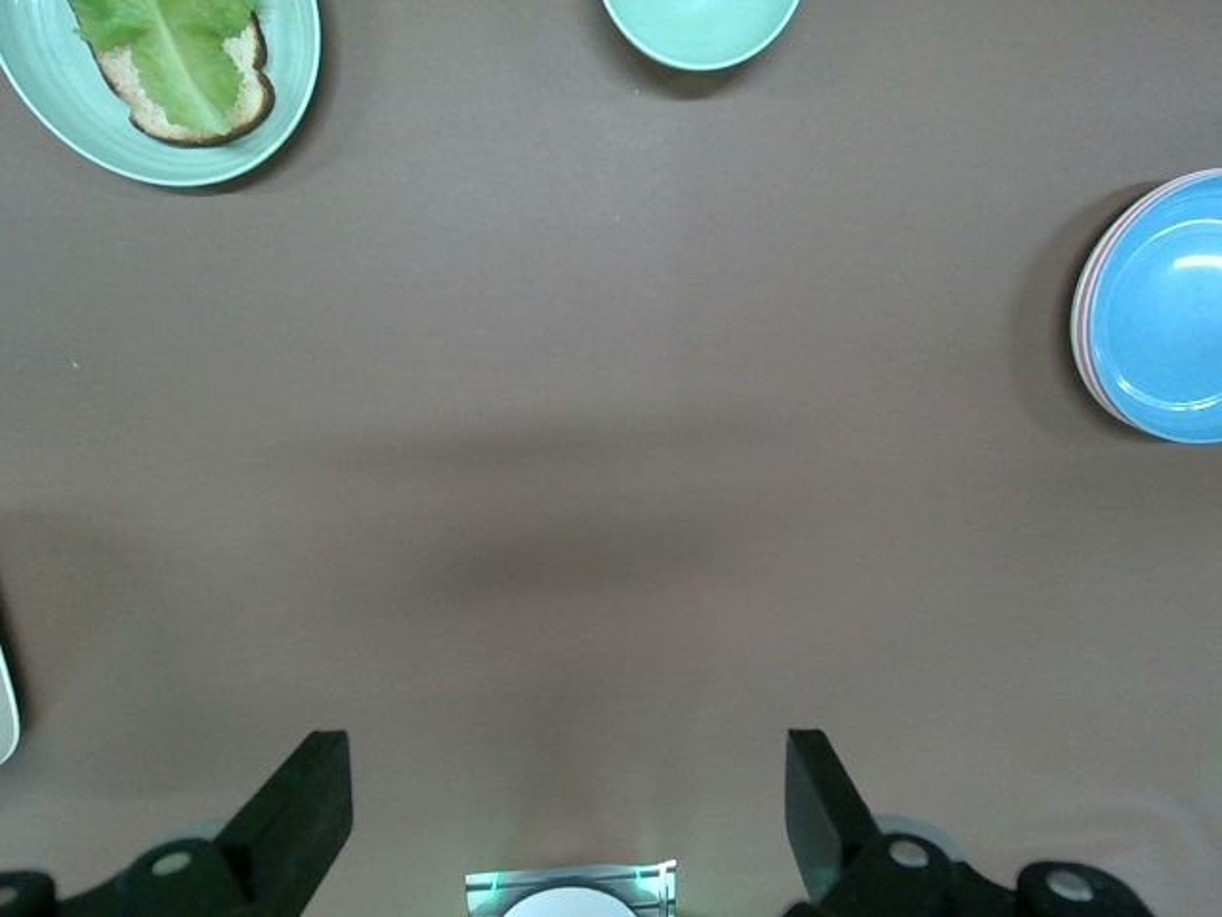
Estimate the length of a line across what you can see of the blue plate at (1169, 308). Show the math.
Actual span: about 17.8 cm
Edge pixels: (1155, 201), (1155, 434)
Apparent span = 434 - 201 = 233 px
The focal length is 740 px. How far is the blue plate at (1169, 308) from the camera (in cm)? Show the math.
Distance = focal length * actual span / apparent span = 740 * 17.8 / 233 = 56.5 cm
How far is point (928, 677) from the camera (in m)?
0.65
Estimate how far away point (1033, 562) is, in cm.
63.0
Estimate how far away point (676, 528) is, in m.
0.60
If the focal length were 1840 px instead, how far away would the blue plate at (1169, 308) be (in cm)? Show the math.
Distance = focal length * actual span / apparent span = 1840 * 17.8 / 233 = 140.6 cm
